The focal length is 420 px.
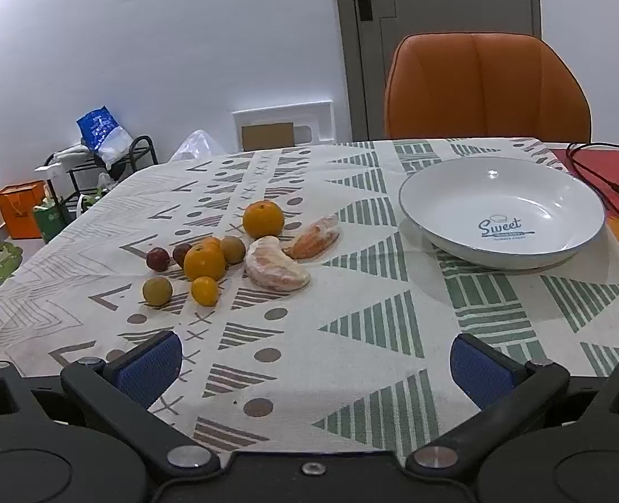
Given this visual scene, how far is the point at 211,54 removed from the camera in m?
1.706

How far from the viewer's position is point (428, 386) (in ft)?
0.812

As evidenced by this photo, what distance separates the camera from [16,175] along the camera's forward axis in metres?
2.166

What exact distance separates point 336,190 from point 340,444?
0.324 metres

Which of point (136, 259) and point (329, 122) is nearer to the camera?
point (136, 259)

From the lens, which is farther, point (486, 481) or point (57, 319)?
point (57, 319)

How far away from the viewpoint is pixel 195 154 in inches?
69.08

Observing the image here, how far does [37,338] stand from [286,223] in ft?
0.932

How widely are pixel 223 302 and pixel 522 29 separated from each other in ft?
5.793

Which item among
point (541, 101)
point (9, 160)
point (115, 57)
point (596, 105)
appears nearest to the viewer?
point (541, 101)

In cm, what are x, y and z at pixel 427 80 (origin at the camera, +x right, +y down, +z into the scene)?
(24.1, -35.0, 79.2)

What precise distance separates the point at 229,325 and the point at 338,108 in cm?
161.3

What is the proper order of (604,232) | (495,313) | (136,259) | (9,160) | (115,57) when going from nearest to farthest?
(495,313) < (604,232) < (136,259) < (115,57) < (9,160)

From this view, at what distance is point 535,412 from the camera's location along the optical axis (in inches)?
2.68

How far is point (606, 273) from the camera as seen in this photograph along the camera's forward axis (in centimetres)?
29.8

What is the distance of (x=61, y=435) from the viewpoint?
0.056m

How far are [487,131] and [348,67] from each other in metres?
0.998

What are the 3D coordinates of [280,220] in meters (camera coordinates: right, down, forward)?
(-0.030, -0.031, 0.430)

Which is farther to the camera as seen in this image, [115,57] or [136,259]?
[115,57]

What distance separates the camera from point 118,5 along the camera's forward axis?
1.604m

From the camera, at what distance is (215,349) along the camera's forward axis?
302 mm

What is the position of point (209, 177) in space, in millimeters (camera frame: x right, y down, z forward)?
(-149, -109, 608)
